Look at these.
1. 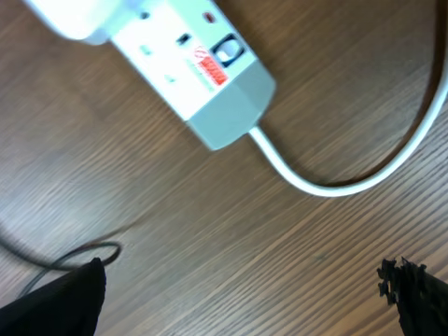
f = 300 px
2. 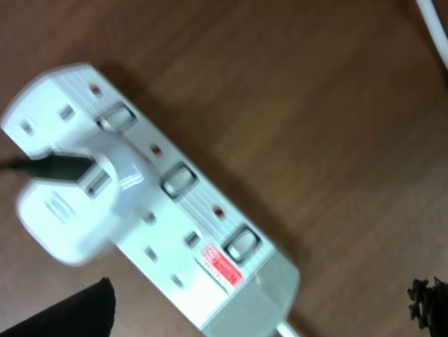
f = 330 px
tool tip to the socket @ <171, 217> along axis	9.5 cm
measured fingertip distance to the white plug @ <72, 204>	12.2 cm
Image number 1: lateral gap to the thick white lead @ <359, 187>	right by 9.0 cm
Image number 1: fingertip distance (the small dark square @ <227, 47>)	15.7 cm
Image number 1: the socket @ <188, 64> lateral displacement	left by 4.2 cm
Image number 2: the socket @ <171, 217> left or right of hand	left
